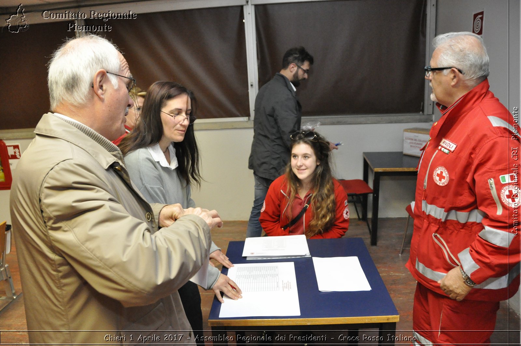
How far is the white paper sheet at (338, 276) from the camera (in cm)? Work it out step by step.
Endpoints: (312, 257), (370, 289)
Physical span ~ 28.3 cm
Span in pixels = sqrt((370 - 312)**2 + (289 - 257)**2) = 66 px
Focal length ~ 370 px
Depth = focal length * physical span / span in pixels = 370 * 28.3 / 66 = 158.7 cm
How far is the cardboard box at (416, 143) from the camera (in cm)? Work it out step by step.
Endpoints: (416, 127), (416, 156)
Physical span ~ 29.7 cm
Span in pixels = 156 - 127 = 29 px
Depth = focal length * physical span / span in pixels = 370 * 29.7 / 29 = 378.9 cm
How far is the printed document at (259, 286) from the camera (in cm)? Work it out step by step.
Endpoints: (220, 306), (299, 304)
Physical span ~ 31.3 cm
Span in pixels = sqrt((299 - 220)**2 + (306 - 304)**2) = 79 px
Depth = focal length * physical span / span in pixels = 370 * 31.3 / 79 = 146.6 cm
